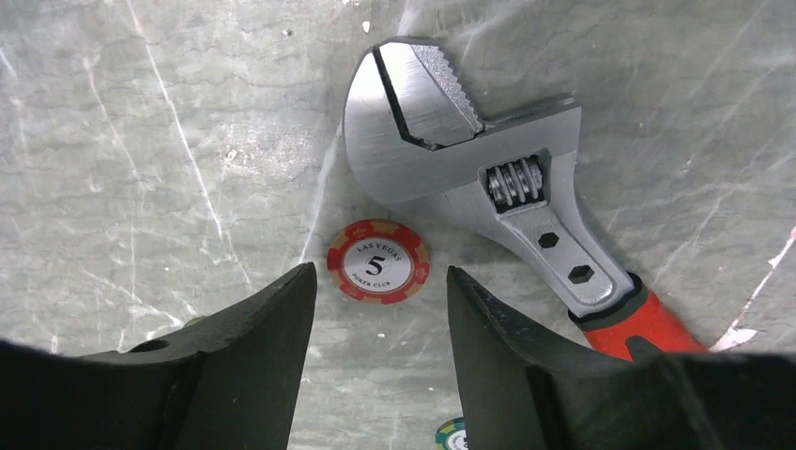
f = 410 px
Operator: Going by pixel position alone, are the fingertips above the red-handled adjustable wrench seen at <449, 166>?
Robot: No.
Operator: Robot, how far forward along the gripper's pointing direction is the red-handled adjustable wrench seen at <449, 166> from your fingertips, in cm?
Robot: 1.0 centimetres.
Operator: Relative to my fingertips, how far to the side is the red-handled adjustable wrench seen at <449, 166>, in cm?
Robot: Probably 2.1 centimetres right.
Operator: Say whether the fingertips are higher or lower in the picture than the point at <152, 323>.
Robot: In the picture, the fingertips appear higher than the point at <152, 323>.
